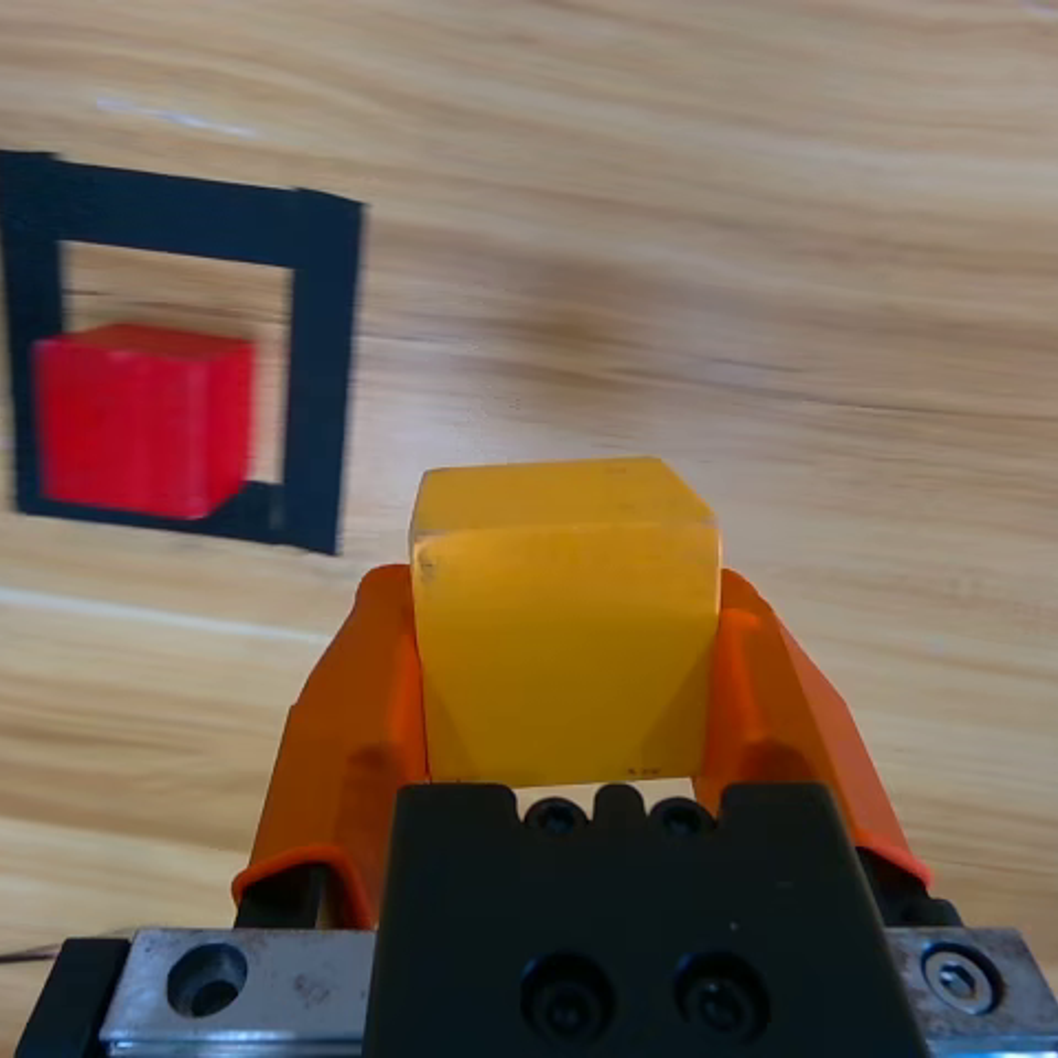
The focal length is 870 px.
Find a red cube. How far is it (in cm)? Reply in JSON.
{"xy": [137, 419], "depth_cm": 21.0}
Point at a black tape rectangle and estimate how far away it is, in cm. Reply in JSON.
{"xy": [325, 378], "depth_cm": 24.5}
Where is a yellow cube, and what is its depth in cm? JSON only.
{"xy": [563, 598], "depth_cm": 11.5}
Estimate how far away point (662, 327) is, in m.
0.236
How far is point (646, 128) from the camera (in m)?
0.219
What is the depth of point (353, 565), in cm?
26.5
